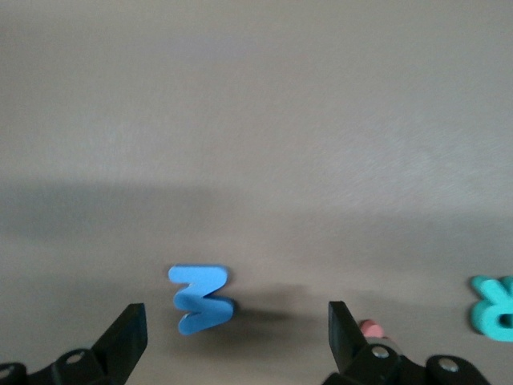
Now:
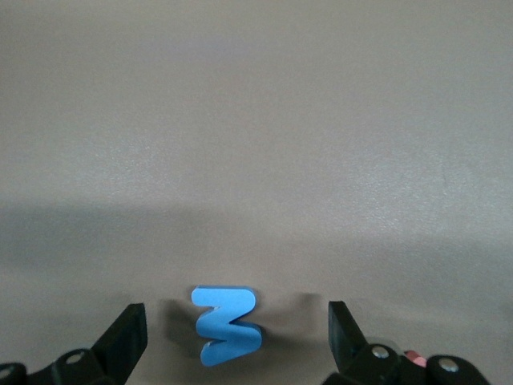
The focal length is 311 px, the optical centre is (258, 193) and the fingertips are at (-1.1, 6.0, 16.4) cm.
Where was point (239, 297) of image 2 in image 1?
[211, 275]
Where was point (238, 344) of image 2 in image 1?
[211, 316]
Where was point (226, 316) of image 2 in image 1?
[200, 291]
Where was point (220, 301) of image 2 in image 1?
[195, 278]
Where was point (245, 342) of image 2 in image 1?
[218, 314]
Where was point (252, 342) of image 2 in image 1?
[224, 315]
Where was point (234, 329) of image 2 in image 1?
[208, 302]
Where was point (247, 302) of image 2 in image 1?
[219, 279]
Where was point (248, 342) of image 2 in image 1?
[220, 315]
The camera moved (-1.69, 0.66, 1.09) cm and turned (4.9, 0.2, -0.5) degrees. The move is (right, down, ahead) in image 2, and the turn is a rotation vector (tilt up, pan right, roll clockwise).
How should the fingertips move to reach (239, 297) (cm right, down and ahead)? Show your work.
Match in image 1: (211, 275)
Lens distortion: small
With the camera's turn undone = (211, 275) rotated by (-4.9, -0.2, 0.5) degrees = (208, 304)
Shift in x = 208 - 239 = -31 px
Pixels from centre = 208 - 258 = -50 px
Depth = (focal length × move right - pixels from centre × move ahead) / shift = (311 × (-1.69) - (-50) × 1.09) / (-31) = (-525.59 - (-54.5)) / (-31) = -471.09 / (-31) = 15.2 cm
Right of the camera = (x - centre x) × depth / focal length = (239 - 258) × 15.2 / 311 = -0.9 cm
Down from the camera = (y - centre y) × depth / focal length = (297 - 193) × 15.2 / 311 = 5.1 cm
Offset = (right, down, depth) - fingertips = (-0.9, 5.1, 15.2) - (-1.1, 6.0, 16.4) = (0.2, -0.9, -1.2) cm
If I closed now, would that point be between the fingertips? yes
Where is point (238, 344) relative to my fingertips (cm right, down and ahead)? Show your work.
Match in image 1: (211, 316)
Lens distortion: small
With the camera's turn undone = (211, 316) rotated by (-4.9, -0.2, 0.5) degrees = (207, 348)
Shift in x = 207 - 238 = -31 px
Pixels from centre = 207 - 258 = -51 px
Depth = (focal length × move right - pixels from centre × move ahead) / shift = (311 × (-1.69) - (-51) × 1.09) / (-31) = (-525.59 - (-55.59)) / (-31) = -470 / (-31) = 15.2 cm
Right of the camera = (x - centre x) × depth / focal length = (238 - 258) × 15.2 / 311 = -1.0 cm
Down from the camera = (y - centre y) × depth / focal length = (344 - 193) × 15.2 / 311 = 7.4 cm
Offset = (right, down, depth) - fingertips = (-1.0, 7.4, 15.2) - (-1.1, 6.0, 16.4) = (0.1, 1.4, -1.2) cm
If I closed now, would that point be between the fingertips? maybe
